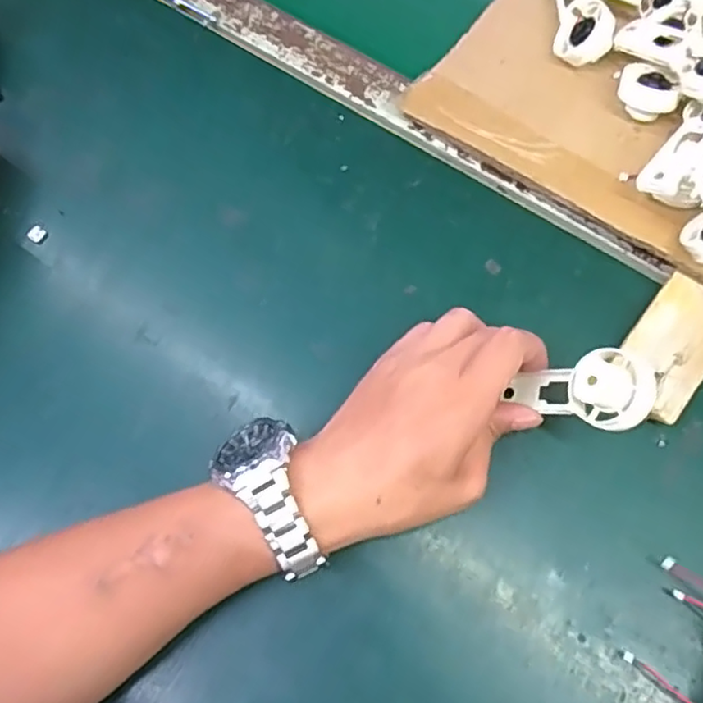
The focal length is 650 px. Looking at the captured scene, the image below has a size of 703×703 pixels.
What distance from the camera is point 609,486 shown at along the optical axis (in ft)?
1.230

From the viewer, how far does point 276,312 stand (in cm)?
42.0

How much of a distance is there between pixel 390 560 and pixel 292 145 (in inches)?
11.35

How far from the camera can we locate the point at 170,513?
0.337 meters

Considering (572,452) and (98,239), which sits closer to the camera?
(572,452)

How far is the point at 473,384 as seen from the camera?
327mm

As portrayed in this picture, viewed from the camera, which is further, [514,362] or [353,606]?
[353,606]

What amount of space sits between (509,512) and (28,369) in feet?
1.047

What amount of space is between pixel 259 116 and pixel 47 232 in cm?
17.0

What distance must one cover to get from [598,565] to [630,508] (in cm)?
3.8

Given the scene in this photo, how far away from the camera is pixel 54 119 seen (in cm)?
47.1

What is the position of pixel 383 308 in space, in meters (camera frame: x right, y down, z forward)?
(0.020, -0.028, 0.416)

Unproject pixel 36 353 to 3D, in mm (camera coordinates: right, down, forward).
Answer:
(-209, 2, 432)

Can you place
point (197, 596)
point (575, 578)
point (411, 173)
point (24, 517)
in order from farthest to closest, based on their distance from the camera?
point (411, 173)
point (24, 517)
point (575, 578)
point (197, 596)

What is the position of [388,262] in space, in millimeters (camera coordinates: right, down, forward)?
(24, -58, 426)

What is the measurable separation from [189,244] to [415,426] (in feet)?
0.682

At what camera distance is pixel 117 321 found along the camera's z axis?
1.408 feet

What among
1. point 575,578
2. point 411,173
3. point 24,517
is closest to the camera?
point 575,578

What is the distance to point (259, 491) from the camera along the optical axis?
324 mm

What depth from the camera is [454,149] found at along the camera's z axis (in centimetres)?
45.4

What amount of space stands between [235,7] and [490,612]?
473 mm

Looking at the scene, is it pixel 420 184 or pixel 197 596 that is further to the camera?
pixel 420 184

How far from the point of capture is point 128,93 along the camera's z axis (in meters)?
0.466
